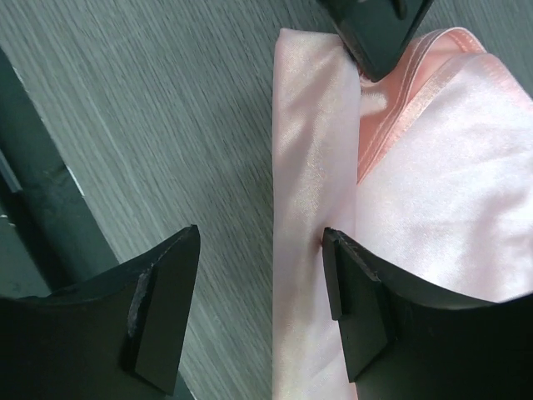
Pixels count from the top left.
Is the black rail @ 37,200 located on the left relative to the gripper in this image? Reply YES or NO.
YES.
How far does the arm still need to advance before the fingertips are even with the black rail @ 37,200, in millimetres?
39 millimetres.
